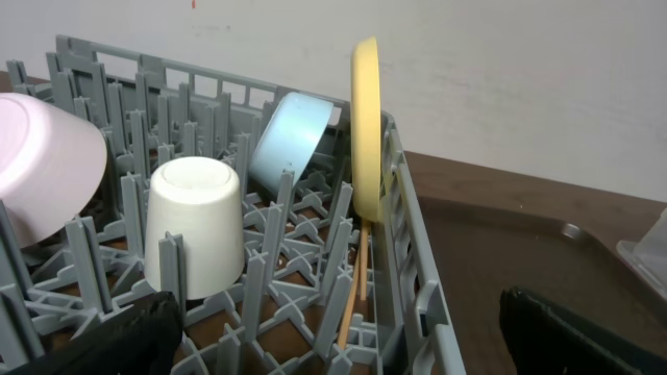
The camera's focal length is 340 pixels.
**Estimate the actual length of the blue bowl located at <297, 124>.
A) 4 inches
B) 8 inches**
A

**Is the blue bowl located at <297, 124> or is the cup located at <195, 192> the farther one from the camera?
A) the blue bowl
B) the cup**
A

